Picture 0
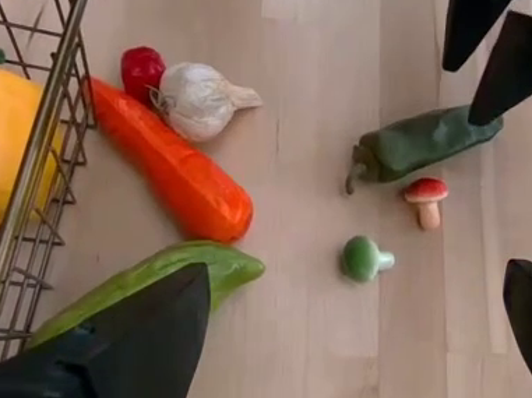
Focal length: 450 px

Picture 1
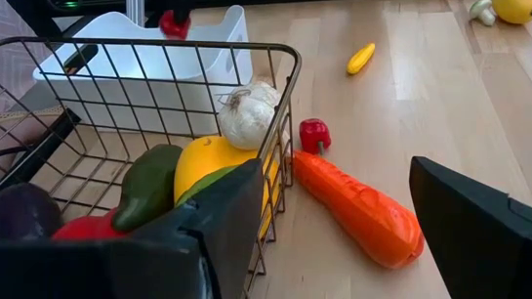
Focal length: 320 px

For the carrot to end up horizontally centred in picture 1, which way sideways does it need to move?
left

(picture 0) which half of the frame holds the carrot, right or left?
left

